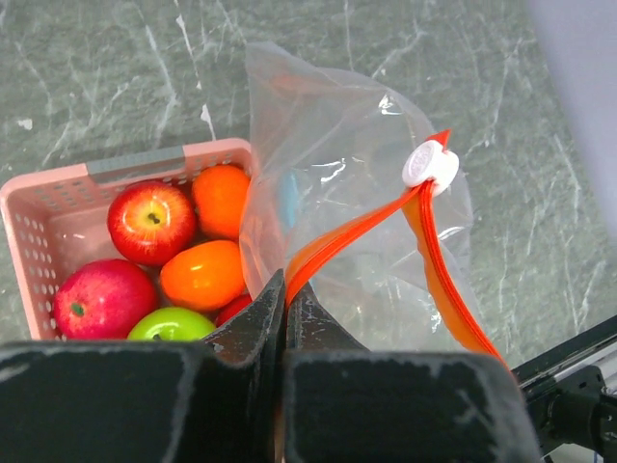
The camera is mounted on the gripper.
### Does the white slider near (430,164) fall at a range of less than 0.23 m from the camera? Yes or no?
Yes.

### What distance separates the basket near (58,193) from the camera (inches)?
12.6 in.

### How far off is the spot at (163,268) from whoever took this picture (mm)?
343 mm.

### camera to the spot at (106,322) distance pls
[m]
0.303 m.

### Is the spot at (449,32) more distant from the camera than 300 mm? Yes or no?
Yes.

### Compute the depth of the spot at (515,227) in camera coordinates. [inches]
22.2 in.

